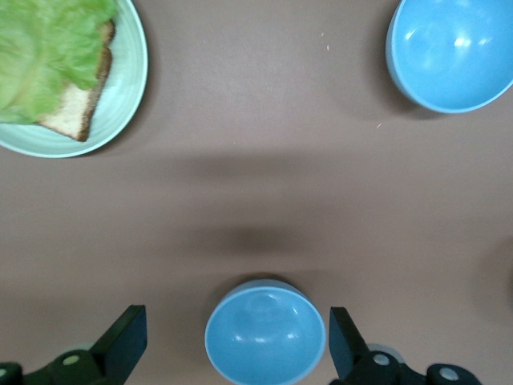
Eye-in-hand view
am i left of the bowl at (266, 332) Yes.
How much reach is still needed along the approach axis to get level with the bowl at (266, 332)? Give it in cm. 21.6
